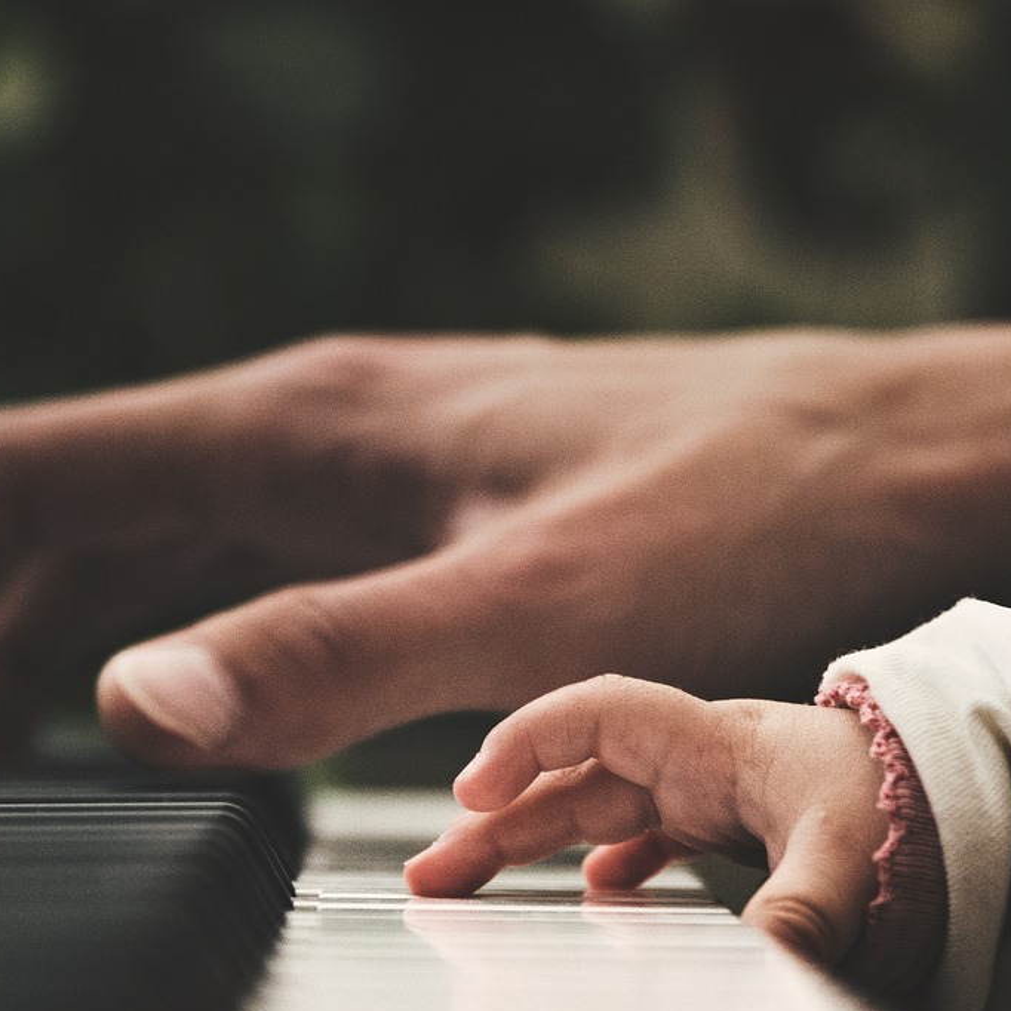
Question: How far from the camera would you say the pink knit cuff at pixel [897, 866] is (mm)? Format: JSON
Answer: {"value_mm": 451}

Question: How long is the pink knit cuff at pixel [897, 866], measured along its longest visible side (mm)? Format: JSON
Answer: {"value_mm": 55}

